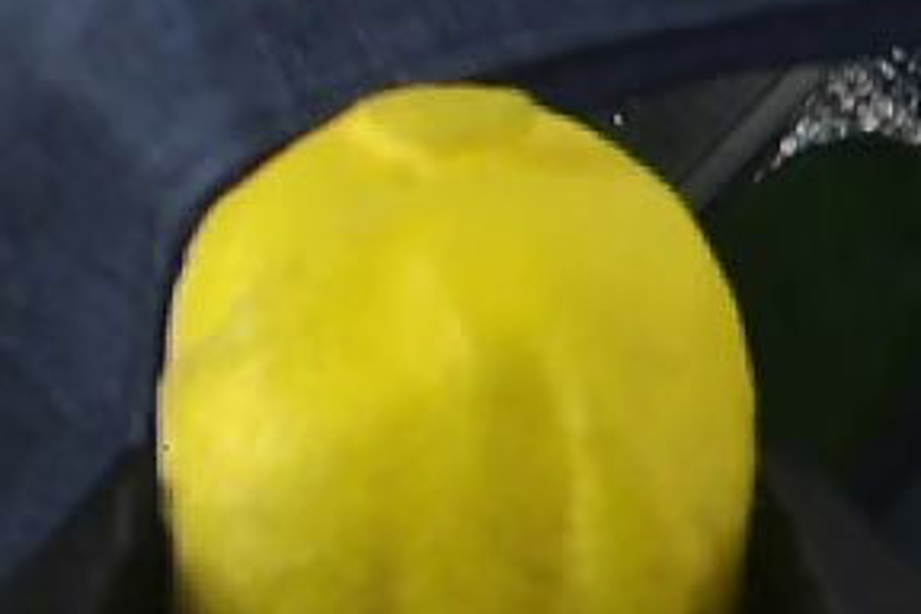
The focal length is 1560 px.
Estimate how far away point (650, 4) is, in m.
0.133
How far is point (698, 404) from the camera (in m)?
0.103
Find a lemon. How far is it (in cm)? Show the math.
Location: (455, 382)
Edge pixels: (177, 569), (740, 569)
Size in the image = 740 - 177 = 563 px
True size: about 3.6 cm
Distance from the camera = focal length * true size / size in the image = 1560 * 3.6 / 563 = 10.0 cm
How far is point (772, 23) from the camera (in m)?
0.134
